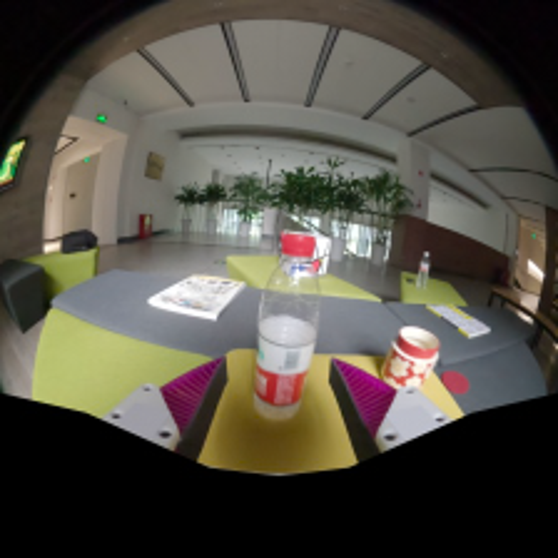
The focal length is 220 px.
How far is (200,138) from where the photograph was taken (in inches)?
203.63

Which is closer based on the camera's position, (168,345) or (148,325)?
(168,345)

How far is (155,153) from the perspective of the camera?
4.217 m

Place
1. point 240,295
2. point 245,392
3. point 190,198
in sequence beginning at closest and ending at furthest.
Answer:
point 245,392, point 240,295, point 190,198

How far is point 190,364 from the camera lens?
37.6 cm

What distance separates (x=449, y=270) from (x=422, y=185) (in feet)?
8.210

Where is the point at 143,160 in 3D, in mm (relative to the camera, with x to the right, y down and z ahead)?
(-3236, -2795, 3822)

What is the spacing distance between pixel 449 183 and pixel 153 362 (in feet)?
27.437

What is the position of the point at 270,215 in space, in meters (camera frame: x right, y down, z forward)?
(-0.209, -1.434, 4.837)

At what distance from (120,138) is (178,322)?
4.685 m

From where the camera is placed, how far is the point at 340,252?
393.1cm

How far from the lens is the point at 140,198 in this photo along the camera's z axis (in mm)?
4228

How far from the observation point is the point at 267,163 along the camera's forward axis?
7671 millimetres

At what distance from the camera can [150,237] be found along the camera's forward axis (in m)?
5.027

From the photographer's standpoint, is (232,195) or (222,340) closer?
(222,340)

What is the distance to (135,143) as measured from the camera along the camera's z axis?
327.3 centimetres

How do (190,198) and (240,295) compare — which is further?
(190,198)

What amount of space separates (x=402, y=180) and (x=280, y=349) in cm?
517.7

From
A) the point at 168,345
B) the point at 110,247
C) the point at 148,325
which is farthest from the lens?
the point at 110,247

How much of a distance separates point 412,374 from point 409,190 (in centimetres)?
426.9

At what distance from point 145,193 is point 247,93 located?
11.168 feet

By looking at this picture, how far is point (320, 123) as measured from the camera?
3933 millimetres

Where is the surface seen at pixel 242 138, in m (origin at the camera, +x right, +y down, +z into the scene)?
(-1.040, -3.984, 5.210)
